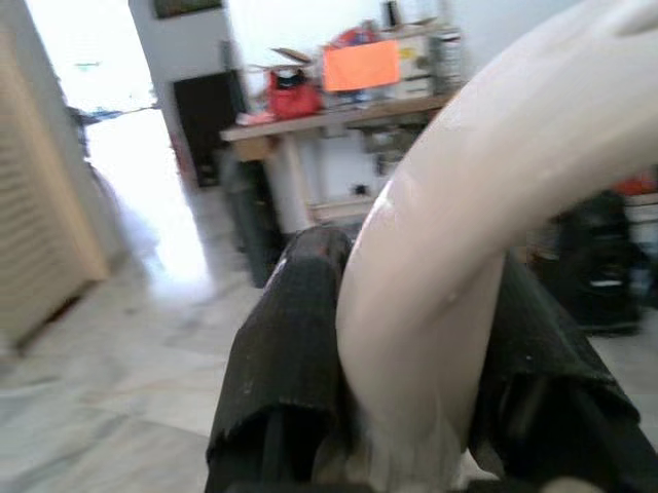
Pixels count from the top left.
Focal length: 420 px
Quick sanity check: point x=360, y=455 more than 1 inch out from the camera? Reply YES or NO.
=> YES
Quick sanity check: point x=364, y=444 more than 5 inches out from the camera? Reply YES or NO.
=> NO
Quick sanity check: point x=409, y=471 more than 6 inches out from the camera? Reply YES or NO.
=> NO
Quick sanity check: point x=457, y=460 more than 1 inch out from the camera? Reply YES or NO.
=> YES
Quick sanity check: point x=471, y=403 more than 1.2 inches out from the camera? Reply YES or NO.
=> YES
Quick sanity check: point x=492, y=462 more than 2 inches out from the camera? Reply YES or NO.
=> YES
